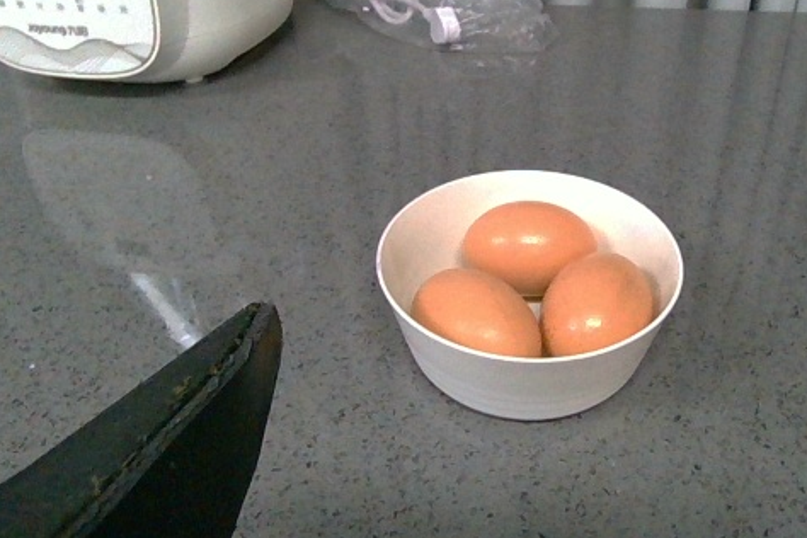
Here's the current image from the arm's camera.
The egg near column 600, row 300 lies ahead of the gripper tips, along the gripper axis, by 4.5 inches.
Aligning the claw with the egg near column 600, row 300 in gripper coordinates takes 1.3 inches to the right and 3.7 inches down.
